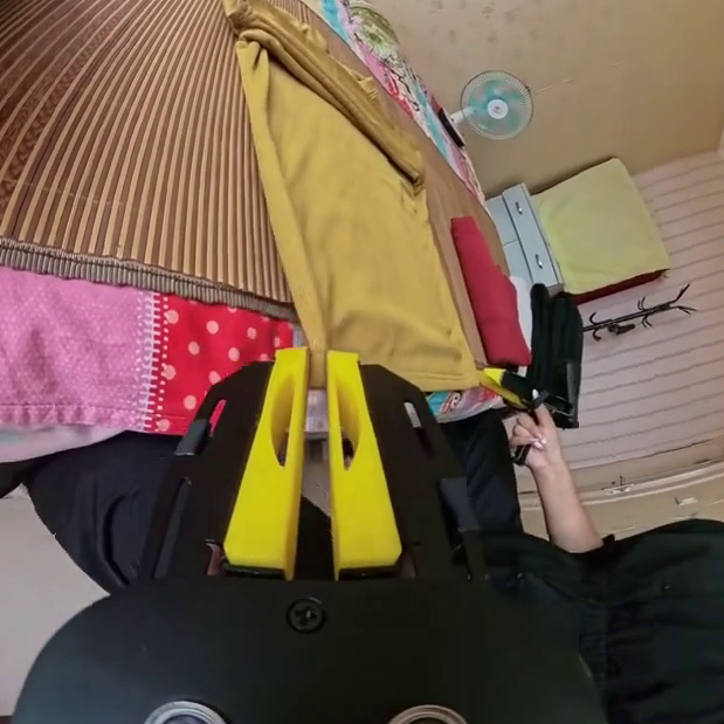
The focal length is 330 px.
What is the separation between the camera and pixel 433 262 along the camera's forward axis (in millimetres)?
592

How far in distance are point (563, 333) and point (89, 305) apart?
1130mm

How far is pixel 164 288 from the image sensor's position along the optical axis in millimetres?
179

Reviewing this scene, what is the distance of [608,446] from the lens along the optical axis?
7.941 ft

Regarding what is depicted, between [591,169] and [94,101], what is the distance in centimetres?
330.4

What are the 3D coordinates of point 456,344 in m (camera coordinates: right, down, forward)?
(0.164, -0.030, 0.562)

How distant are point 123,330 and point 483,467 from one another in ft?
2.73

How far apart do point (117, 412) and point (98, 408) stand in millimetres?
12

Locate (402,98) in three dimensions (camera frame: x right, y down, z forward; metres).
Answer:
(0.179, -0.965, 0.999)

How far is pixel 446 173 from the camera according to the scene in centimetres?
106.4

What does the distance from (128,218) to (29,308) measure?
0.09m

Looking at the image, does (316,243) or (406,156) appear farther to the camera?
(406,156)

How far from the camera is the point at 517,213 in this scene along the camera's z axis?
243.0cm

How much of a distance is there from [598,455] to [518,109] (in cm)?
268.8

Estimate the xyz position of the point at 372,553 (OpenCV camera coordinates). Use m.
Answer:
(0.003, 0.040, 0.063)

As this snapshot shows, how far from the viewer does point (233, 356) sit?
21.5 cm

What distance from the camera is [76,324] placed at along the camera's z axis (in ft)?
0.44

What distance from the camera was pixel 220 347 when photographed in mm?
208

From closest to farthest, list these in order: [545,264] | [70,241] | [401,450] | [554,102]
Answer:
[401,450], [70,241], [554,102], [545,264]

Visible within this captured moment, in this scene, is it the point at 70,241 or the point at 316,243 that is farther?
the point at 316,243

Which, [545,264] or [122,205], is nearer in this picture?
[122,205]

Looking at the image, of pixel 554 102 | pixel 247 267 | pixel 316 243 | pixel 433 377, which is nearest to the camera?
pixel 247 267

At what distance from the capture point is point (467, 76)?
1461 mm
